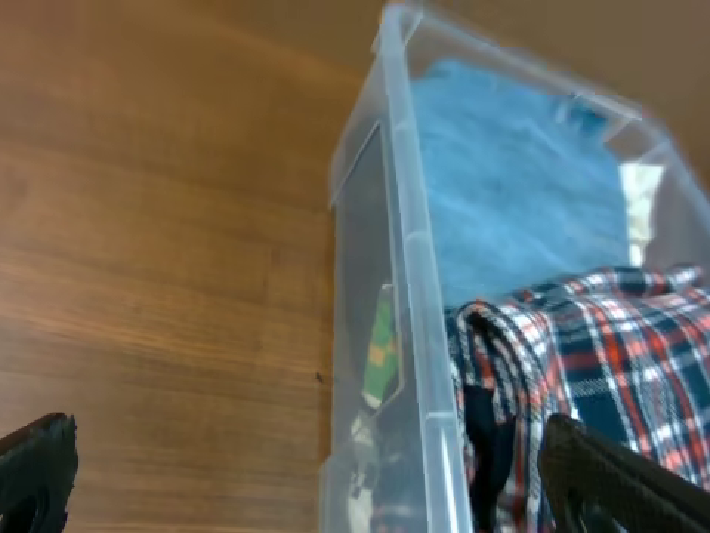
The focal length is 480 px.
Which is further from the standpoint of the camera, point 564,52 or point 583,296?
point 564,52

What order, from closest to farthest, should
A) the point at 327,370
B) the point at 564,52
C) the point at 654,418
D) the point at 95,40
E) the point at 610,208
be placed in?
the point at 654,418 → the point at 327,370 → the point at 610,208 → the point at 95,40 → the point at 564,52

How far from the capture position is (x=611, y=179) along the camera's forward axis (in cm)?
35.9

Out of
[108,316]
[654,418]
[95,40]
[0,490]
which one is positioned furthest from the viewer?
[95,40]

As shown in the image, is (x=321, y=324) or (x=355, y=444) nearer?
(x=355, y=444)

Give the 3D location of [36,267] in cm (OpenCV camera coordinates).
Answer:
(-18.3, 0.0, 25.9)

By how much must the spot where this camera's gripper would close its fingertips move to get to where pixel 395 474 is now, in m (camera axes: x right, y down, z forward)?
(0.026, 0.054, 0.111)

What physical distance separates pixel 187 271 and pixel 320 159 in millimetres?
176

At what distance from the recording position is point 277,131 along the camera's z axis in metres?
0.422

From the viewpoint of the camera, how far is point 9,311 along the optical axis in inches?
9.42

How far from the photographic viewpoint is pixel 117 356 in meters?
0.253

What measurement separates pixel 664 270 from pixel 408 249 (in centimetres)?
18.6

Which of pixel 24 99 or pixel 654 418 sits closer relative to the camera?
pixel 654 418

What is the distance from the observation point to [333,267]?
0.361 meters

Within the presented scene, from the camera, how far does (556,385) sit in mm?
202

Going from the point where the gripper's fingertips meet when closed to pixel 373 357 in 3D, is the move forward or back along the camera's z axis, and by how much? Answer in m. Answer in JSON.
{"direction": "forward", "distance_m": 0.160}

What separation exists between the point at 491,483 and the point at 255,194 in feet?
0.851

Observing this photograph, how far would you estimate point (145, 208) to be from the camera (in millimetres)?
315

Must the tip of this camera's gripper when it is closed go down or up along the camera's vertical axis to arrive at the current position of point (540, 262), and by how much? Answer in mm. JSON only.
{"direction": "up", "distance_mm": 36}

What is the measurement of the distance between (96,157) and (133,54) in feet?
0.434

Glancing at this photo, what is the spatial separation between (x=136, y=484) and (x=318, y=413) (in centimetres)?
10.8

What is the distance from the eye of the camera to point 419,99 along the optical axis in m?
0.322

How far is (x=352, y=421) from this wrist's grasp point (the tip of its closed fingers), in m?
0.172

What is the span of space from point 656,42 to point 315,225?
0.421 m

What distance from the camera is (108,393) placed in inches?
9.47

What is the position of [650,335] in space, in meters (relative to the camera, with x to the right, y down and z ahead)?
(0.141, 0.033, 0.242)

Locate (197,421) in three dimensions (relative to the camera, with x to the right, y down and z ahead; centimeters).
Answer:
(-8.6, 8.4, 25.4)
